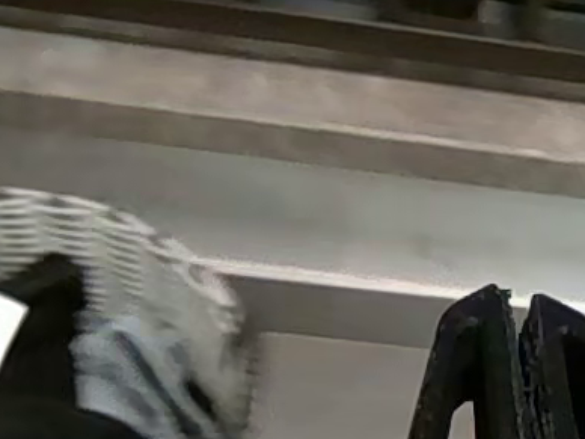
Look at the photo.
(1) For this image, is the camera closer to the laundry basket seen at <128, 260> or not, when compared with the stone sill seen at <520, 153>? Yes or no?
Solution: yes
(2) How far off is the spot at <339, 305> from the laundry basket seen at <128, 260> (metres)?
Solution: 0.394 m
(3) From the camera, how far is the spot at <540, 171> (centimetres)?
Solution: 87.2 cm
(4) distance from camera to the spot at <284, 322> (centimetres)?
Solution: 105.4 cm
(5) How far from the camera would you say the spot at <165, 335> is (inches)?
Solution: 26.4 in
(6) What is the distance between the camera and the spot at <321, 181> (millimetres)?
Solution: 959 mm
